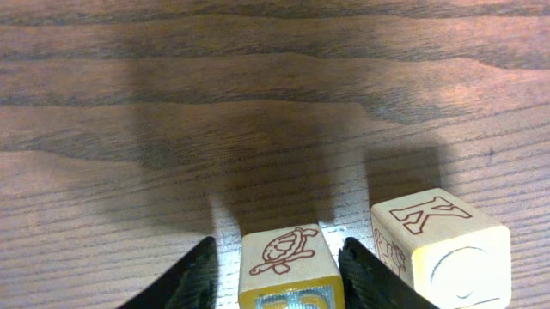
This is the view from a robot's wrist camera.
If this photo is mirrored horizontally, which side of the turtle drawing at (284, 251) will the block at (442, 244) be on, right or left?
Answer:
Left.
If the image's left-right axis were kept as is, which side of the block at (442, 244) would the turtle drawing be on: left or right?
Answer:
Left.
